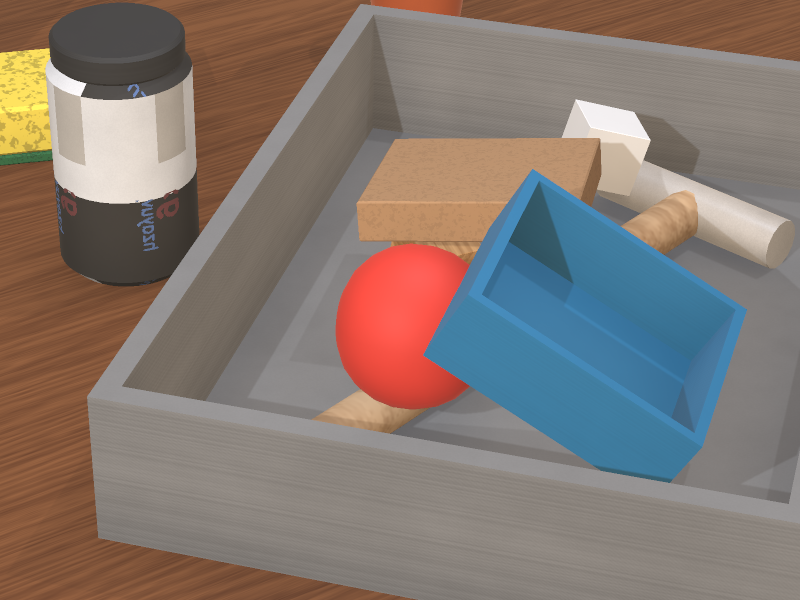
Q: So which is further, the tray seen at <598, 322> or the cube seen at <614, 141>?
[A] the tray
[B] the cube
A: [B] the cube
Q: From the viewpoint of this shot, is the box seen at <466, 184> under 2000 millimetres away?
[A] No
[B] Yes
A: [B] Yes
Q: Length of the straight line joining the spot at pixel <542, 556> and the cube seen at <614, 141>?
[A] 573 millimetres
[B] 311 millimetres
A: [B] 311 millimetres
Q: i need the depth for the jar seen at <123, 142>
[A] 1060 millimetres
[B] 540 millimetres
A: [A] 1060 millimetres
Q: Guess how far the spot at pixel <341, 144> is from the lens.
[A] 1190 millimetres
[B] 583 millimetres
[C] 4968 millimetres
[D] 2432 millimetres
A: [A] 1190 millimetres
Q: Quick one: depth of the spot at pixel <249, 260>?
[A] 621 millimetres
[B] 1056 millimetres
A: [B] 1056 millimetres
